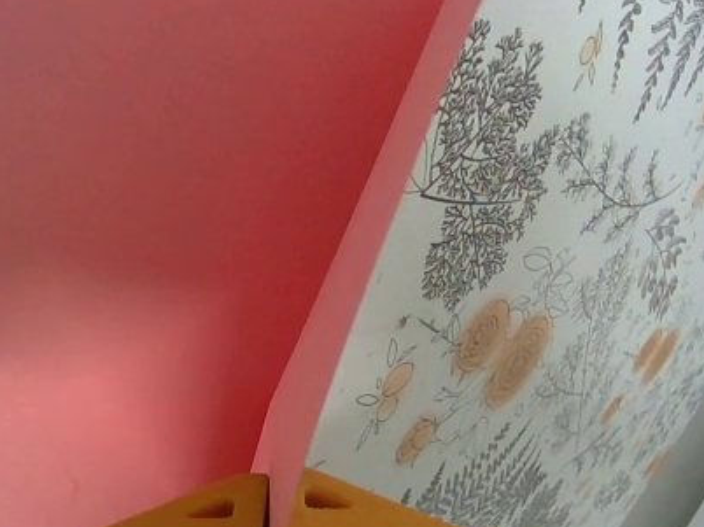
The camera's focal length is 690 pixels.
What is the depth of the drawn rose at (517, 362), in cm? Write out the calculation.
Actual size ≈ 3.9 cm
Edge pixels: (495, 406), (542, 313)
Size in the image = √((542 - 495)² + (406 - 313)²) = 104 px
Distance = focal length × actual size / size in the image = 690 × 3.9 / 104 = 25.9 cm
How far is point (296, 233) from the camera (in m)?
0.132
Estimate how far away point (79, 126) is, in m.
0.095
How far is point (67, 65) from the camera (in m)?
0.090
